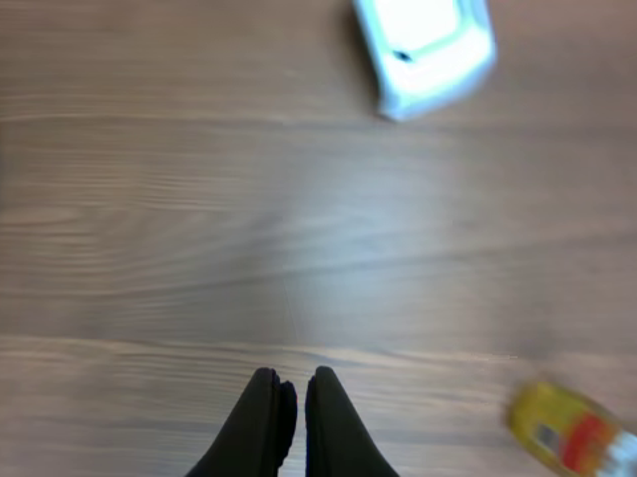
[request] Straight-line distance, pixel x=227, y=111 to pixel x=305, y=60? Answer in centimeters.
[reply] 9.1 centimeters
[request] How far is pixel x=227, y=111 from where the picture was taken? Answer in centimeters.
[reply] 40.7 centimeters
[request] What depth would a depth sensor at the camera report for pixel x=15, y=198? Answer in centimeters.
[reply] 38.6 centimeters
